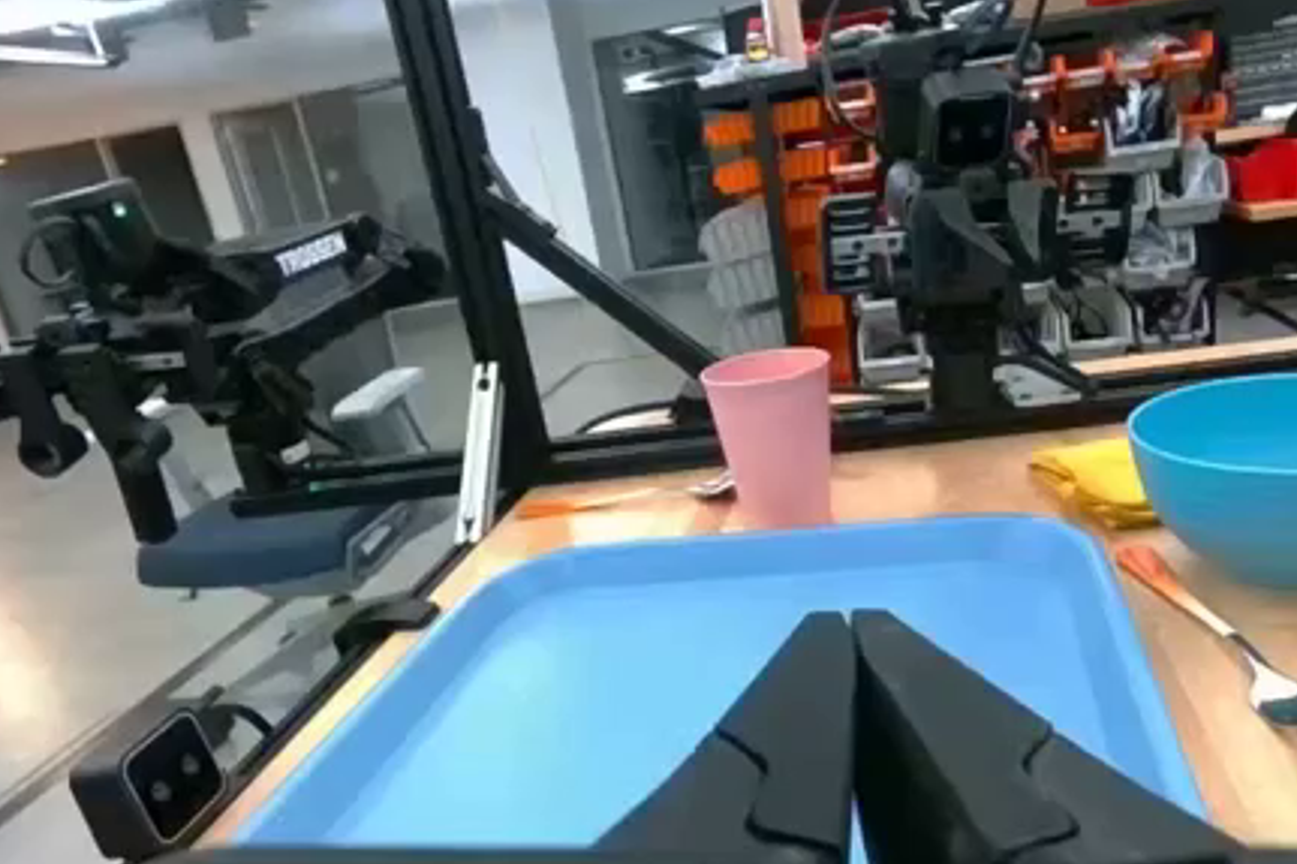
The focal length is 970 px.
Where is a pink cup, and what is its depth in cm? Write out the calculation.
Position in the image: (765, 386)
Opposite edges: (721, 438), (830, 436)
Size in pixels = √((830 − 721)² + (438 − 436)²) = 109 px
True size ≈ 6.7 cm
Depth = focal length × true size / size in pixels = 970 × 6.7 / 109 = 59.6 cm
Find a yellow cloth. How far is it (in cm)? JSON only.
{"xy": [1087, 474], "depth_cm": 59.4}
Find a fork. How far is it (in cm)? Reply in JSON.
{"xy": [1289, 702], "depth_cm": 36.9}
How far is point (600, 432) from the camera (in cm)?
85.1
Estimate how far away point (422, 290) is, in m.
0.886
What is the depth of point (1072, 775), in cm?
6.7
